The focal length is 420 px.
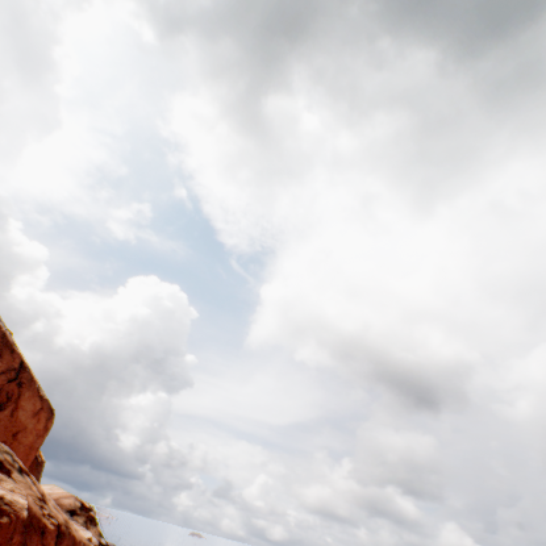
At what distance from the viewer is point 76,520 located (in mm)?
29560

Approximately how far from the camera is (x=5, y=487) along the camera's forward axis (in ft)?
44.7

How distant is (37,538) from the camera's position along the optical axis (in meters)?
14.0

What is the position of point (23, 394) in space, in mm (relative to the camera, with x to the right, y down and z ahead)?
(-17714, 8913, 29181)

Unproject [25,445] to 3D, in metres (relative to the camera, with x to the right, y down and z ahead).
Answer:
(-18.02, 12.87, 29.50)

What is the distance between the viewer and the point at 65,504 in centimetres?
3013

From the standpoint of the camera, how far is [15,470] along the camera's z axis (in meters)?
16.5

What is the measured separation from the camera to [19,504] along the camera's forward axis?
13.0 m

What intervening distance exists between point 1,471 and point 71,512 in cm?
1826

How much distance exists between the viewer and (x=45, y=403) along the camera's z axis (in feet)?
105

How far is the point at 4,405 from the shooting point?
27.6 metres

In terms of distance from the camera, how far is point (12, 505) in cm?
1276

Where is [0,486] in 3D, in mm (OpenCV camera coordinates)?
(-9113, 7267, 13385)
